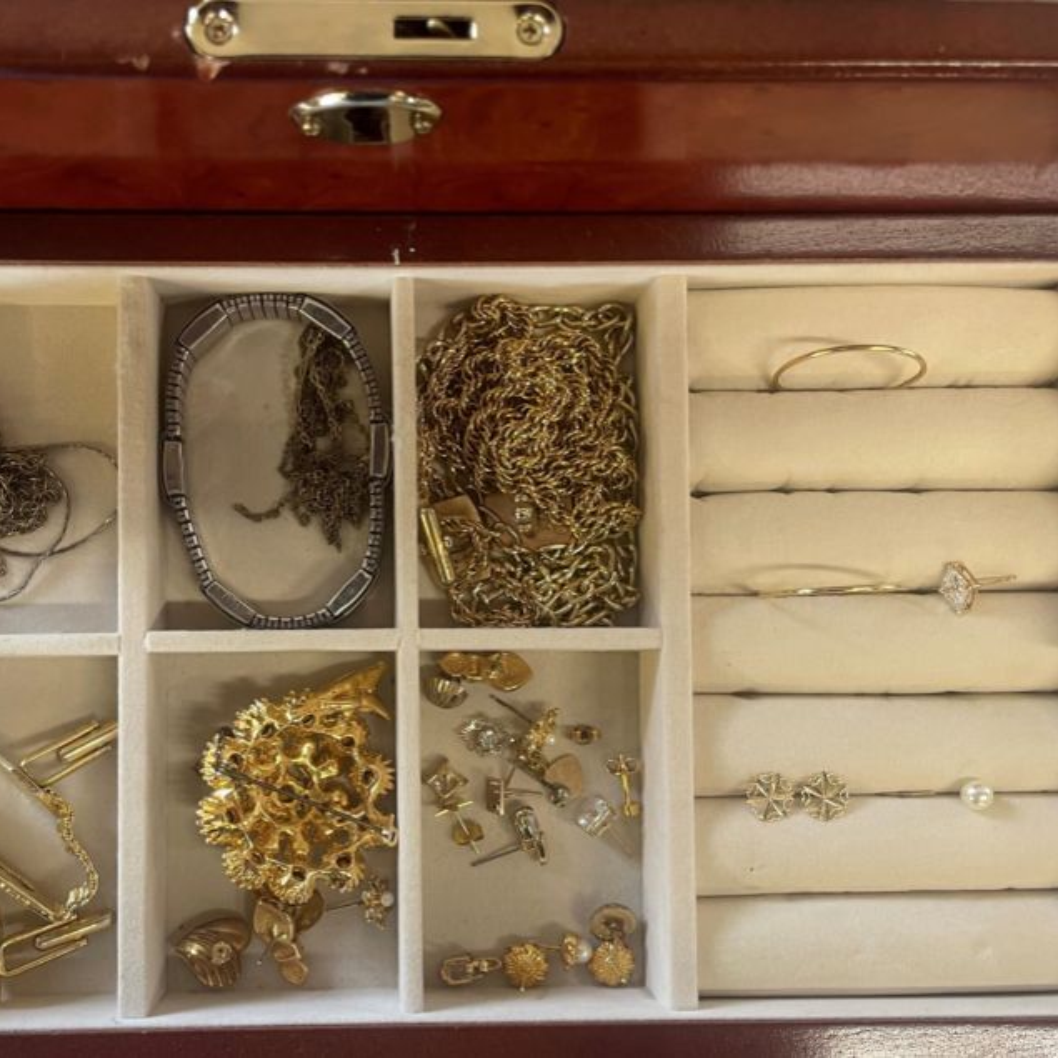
I'm wondering how far the silver tone bracelet near x=175, y=450 is from the gold rope chain near x=532, y=462.
(a) 28.9 cm
(b) 14.1 cm
(c) 59.2 cm
(d) 6.9 cm
-> (d) 6.9 cm
i wonder if the silver tone bracelet near x=175, y=450 is wider than 7 cm
(a) Yes
(b) No
-> (b) No
What is the longest dimension of the gold rope chain near x=532, y=462?
(a) 3.3 cm
(b) 12.1 cm
(c) 6.3 cm
-> (c) 6.3 cm
The gold rope chain near x=532, y=462: how wide?
(a) 1.3 cm
(b) 2.8 cm
(c) 4.2 cm
(d) 1.9 cm
-> (c) 4.2 cm
I need the length of the silver tone bracelet near x=175, y=450.
(a) 3.6 cm
(b) 6.5 cm
-> (b) 6.5 cm
